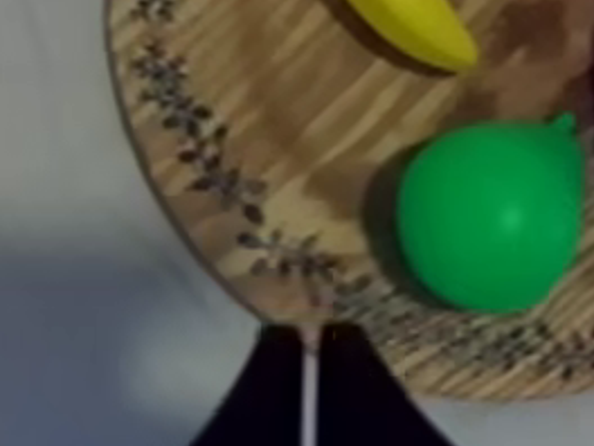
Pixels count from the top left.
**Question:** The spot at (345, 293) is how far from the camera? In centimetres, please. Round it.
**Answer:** 35

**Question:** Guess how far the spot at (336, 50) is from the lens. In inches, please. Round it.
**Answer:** 14

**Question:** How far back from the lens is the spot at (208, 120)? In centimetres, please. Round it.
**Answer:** 35

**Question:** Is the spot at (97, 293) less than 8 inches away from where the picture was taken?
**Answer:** no

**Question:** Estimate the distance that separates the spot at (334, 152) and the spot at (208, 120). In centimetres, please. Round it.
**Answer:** 5

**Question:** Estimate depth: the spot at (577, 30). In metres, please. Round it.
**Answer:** 0.36

